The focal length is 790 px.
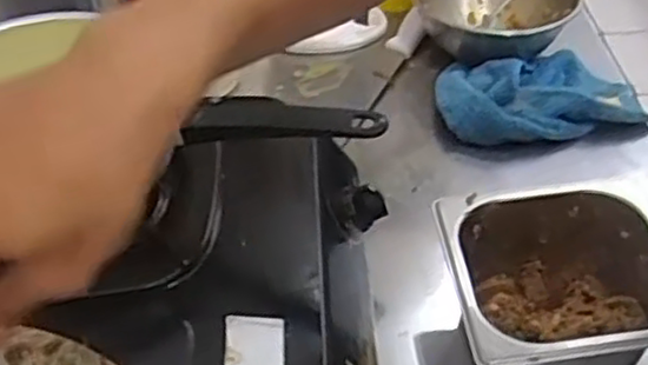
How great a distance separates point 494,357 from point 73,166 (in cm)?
33.6

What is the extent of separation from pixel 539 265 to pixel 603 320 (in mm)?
91

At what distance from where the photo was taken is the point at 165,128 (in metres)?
0.321

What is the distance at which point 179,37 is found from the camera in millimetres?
324

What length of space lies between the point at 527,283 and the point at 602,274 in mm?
65

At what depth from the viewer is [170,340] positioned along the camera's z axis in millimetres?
664

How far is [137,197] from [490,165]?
0.554 m

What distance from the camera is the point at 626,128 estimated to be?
0.825m

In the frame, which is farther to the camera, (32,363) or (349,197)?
(349,197)

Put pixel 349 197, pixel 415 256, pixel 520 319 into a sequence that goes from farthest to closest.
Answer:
pixel 415 256 > pixel 349 197 > pixel 520 319

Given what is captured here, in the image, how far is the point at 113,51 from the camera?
1.046 ft

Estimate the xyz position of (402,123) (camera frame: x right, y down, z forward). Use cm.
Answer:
(8.8, -6.7, 88.3)

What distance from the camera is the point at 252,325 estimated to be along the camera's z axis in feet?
1.796

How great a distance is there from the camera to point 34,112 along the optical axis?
1.031 ft

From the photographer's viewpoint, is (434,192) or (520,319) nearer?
(520,319)

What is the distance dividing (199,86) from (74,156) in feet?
0.183

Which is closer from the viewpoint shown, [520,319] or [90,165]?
[90,165]

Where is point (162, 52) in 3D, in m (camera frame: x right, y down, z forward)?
(-0.064, -0.051, 0.319)

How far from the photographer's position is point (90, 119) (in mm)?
311

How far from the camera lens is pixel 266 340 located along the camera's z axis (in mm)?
538

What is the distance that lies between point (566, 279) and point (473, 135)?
8.12 inches

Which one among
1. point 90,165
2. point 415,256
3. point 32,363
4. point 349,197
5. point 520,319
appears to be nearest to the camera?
point 90,165

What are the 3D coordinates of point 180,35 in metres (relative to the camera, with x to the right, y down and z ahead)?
(-0.057, -0.059, 0.324)
